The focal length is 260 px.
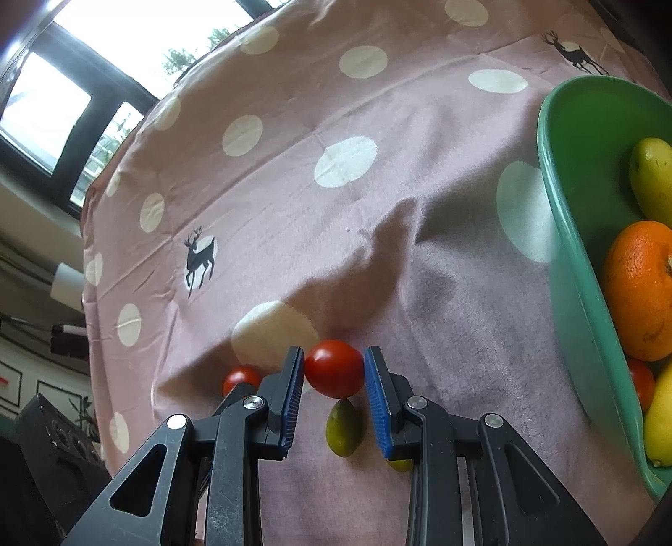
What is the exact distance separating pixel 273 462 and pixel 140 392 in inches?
10.22

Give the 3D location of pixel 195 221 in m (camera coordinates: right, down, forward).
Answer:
(-0.182, -0.087, 0.299)

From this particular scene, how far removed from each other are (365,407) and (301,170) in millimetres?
217

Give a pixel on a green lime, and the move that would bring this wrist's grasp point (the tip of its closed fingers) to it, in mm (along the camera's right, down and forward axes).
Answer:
(345, 427), offset (4, 34, -12)

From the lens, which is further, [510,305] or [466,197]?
[466,197]

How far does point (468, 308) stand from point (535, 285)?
44 millimetres

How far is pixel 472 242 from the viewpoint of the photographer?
4.34 inches

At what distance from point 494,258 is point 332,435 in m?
0.119

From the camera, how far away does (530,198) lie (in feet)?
0.359

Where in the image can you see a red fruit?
(643,380)

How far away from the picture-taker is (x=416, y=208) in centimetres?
11.8

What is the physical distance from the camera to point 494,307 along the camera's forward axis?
90mm

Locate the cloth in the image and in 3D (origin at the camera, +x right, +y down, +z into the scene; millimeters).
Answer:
(294, 168), at (-41, -123, 246)

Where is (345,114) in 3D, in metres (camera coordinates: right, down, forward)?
(0.012, -0.195, 0.244)

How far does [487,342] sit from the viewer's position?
0.274 ft

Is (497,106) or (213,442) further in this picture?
(497,106)

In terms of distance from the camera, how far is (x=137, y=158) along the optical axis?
1.061ft

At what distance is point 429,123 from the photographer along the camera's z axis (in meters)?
0.177

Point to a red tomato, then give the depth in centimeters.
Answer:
[335, 368], 11.9 centimeters

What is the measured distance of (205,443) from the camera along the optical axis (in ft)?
0.202

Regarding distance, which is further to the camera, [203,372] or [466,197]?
[203,372]

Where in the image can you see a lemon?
(653, 179)
